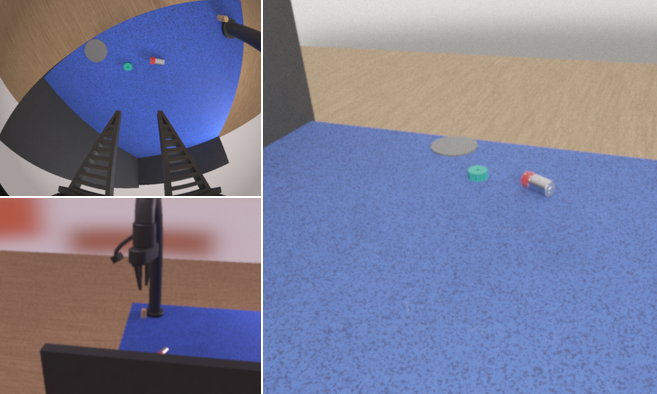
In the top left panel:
Counting only the direction the gripper points, the battery at [156, 61] is ahead of the jaw tips by 27 cm.
With respect to the gripper tips, the lateral displacement of the coaster at [96, 50] is 16 cm to the left.
The lateral correction needed for the cylinder at [222, 18] is to the right.
The gear at [128, 65] sits 29 cm from the gripper's fingertips.
